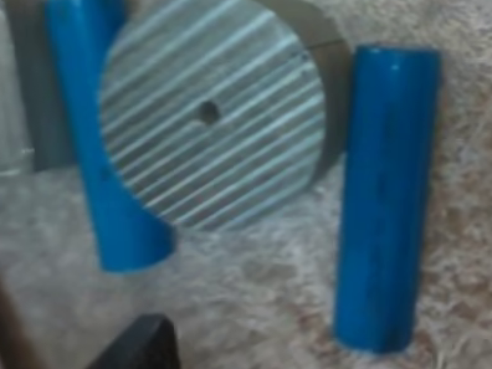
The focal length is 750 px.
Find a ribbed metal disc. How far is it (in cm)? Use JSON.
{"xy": [214, 101], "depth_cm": 15.0}
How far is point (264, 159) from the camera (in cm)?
14.9
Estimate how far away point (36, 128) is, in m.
0.17
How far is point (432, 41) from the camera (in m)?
0.16
